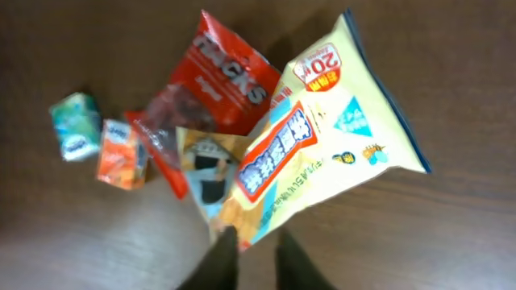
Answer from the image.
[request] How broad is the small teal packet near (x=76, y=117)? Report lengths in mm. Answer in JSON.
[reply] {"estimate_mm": 54}
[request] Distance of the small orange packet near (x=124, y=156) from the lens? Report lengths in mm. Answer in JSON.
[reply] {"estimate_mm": 299}
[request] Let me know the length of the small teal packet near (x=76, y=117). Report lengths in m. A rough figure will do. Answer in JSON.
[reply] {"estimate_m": 0.08}
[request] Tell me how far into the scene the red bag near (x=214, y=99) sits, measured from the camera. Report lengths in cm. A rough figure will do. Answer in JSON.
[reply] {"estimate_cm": 25}
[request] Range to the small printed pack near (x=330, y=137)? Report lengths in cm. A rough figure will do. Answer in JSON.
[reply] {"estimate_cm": 21}
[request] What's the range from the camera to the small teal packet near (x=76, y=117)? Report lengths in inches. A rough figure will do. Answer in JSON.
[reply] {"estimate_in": 13}
